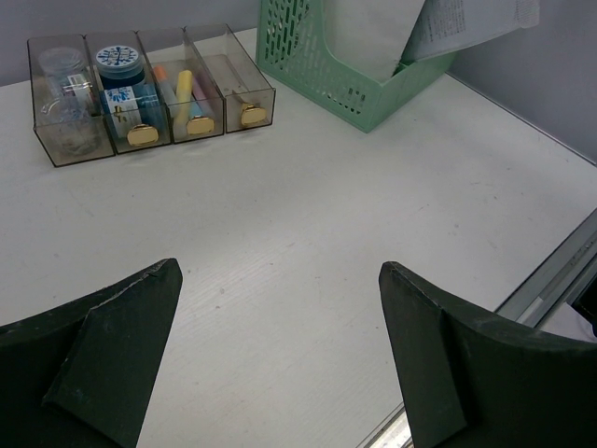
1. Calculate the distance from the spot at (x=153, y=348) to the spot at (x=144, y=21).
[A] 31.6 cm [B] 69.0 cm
[B] 69.0 cm
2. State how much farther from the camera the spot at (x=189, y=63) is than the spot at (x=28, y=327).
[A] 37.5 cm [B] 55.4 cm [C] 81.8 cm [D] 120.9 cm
[B] 55.4 cm
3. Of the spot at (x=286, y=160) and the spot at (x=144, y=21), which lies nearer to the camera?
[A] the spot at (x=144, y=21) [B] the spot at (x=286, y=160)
[B] the spot at (x=286, y=160)
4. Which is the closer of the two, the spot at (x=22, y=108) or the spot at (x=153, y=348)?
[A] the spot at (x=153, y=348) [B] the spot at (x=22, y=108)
[A] the spot at (x=153, y=348)
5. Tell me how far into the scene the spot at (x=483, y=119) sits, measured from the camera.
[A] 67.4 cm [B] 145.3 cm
[A] 67.4 cm
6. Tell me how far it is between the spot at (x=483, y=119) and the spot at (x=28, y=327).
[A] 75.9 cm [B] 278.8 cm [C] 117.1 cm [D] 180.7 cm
[A] 75.9 cm
